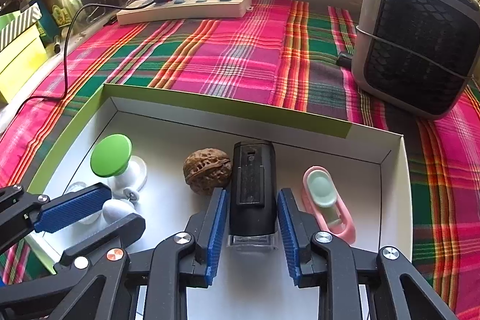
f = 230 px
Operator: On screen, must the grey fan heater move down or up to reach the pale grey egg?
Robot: down
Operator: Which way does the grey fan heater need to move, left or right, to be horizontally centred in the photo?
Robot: left
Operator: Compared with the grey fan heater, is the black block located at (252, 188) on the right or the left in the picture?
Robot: left
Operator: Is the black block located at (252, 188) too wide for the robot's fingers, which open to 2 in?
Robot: no
